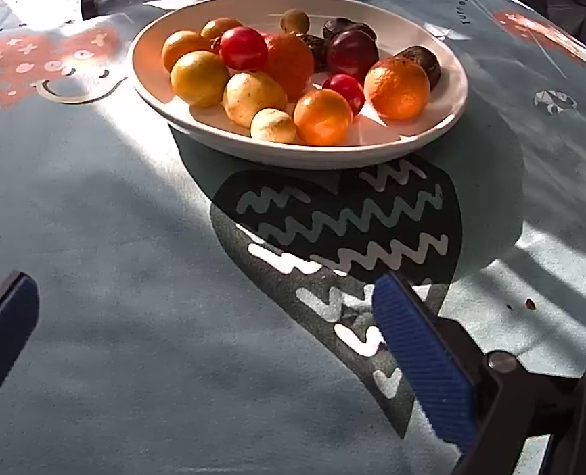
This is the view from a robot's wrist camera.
what's the real distance the spot at pixel (319, 53) to the spot at pixel (390, 134)
(in mm) -> I get 90 millimetres.
Report the depth value at the spot at pixel (198, 307). (in mm) -> Around 184 millimetres.
Pick the nearer of the spot at pixel (390, 134) and the spot at pixel (126, 303). -> The nearer one is the spot at pixel (126, 303).
how far apart the spot at pixel (206, 234) and the spot at pixel (429, 251)
(in mm) -> Best guess: 119 millimetres.
Tell me the distance between the camera and the spot at pixel (99, 228). (in mm) -> The camera is 201 millimetres from the spot at pixel (99, 228).
